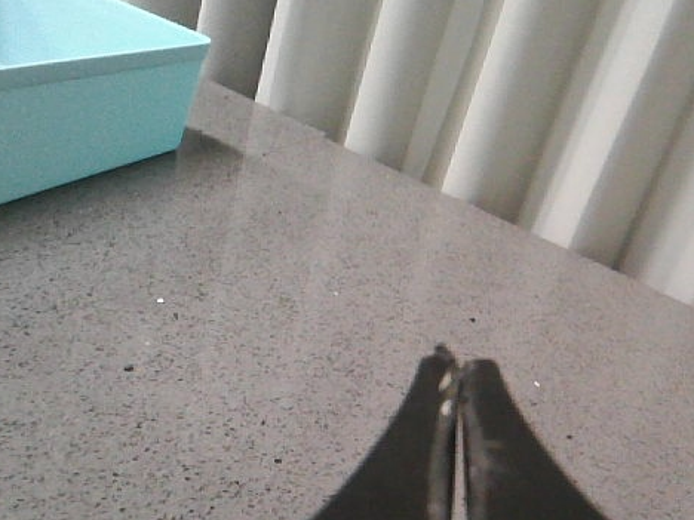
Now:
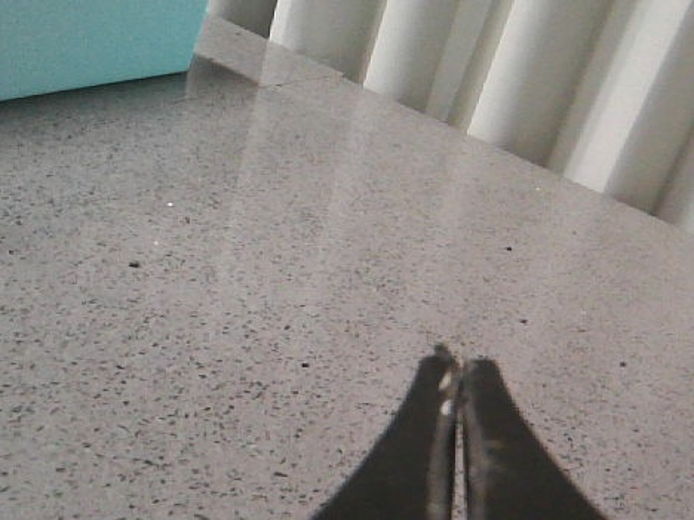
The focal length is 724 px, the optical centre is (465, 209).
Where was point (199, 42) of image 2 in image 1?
[189, 114]
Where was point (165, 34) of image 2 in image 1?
[156, 121]
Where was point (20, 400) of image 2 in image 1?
[32, 513]
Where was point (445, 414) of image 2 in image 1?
on the gripper
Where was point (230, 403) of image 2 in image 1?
[211, 504]
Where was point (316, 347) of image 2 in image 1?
[288, 441]
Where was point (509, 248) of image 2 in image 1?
[472, 318]
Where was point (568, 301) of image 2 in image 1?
[524, 372]
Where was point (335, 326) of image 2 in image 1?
[307, 418]
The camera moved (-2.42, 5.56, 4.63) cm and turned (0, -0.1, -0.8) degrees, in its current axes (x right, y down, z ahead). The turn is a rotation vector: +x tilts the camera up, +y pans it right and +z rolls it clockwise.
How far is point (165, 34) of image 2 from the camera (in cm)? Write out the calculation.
Match in image 1: (156, 121)
Lens distortion: small
With the camera's turn undone = (156, 121) rotated by (0, 0.1, 0.8) degrees = (159, 117)
Disparity in y = 117 - 34 = 83 px
Pixels from centre = 117 - 209 = -92 px
Depth = (focal length * move down - pixels from centre * move ahead) / disparity = (724 * 5.56 - (-92) * 4.63) / 83 = (4025.44 - (-425.96)) / 83 = 4451.4 / 83 = 53.6 cm
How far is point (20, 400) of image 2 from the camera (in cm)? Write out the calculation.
Match in image 1: (32, 513)
Lens distortion: small
With the camera's turn undone = (32, 513) rotated by (0, 0.1, 0.8) degrees = (30, 507)
Disparity in y = 507 - 400 = 107 px
Pixels from centre = 507 - 209 = 298 px
Depth = (focal length * move down - pixels from centre * move ahead) / disparity = (724 * 5.56 - 298 * 4.63) / 107 = (4025.44 - 1379.74) / 107 = 2645.7 / 107 = 24.7 cm
